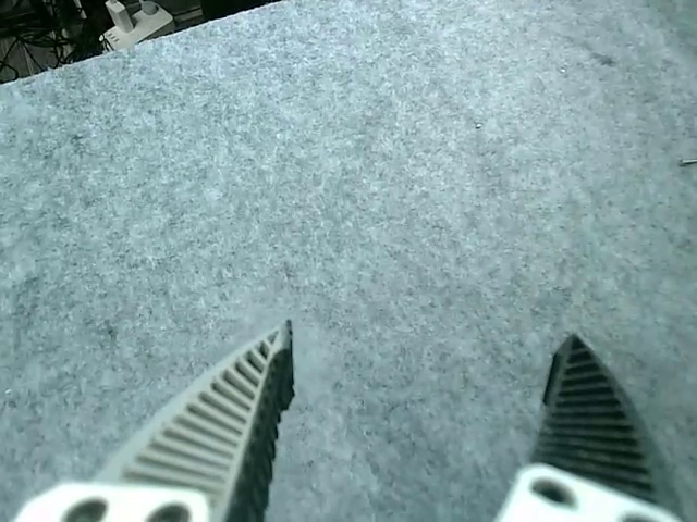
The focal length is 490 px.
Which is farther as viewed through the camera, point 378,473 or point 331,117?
point 331,117

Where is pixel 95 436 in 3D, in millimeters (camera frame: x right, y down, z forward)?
(-96, 66, 188)

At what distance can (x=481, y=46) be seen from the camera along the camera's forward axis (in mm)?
258

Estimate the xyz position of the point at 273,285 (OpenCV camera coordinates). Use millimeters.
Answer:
(-31, 10, 210)

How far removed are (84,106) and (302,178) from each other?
113 millimetres

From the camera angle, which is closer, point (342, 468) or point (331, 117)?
point (342, 468)

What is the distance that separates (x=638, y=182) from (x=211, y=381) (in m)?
0.220

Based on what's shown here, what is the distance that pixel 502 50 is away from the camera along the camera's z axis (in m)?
0.257

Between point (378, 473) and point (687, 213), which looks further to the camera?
point (687, 213)

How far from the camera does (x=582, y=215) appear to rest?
225 millimetres

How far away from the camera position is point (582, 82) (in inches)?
9.91

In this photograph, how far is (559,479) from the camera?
74mm

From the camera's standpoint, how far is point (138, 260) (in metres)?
0.213

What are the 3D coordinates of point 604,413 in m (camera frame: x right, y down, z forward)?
(0.048, 0.028, 0.091)

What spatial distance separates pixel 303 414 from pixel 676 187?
0.201 m

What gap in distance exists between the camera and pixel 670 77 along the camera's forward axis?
255 millimetres

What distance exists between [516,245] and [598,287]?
3.8cm

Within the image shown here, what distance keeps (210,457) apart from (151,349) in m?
0.127

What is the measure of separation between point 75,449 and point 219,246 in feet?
0.313

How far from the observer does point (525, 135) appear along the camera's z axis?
0.239m

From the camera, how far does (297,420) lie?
192 millimetres
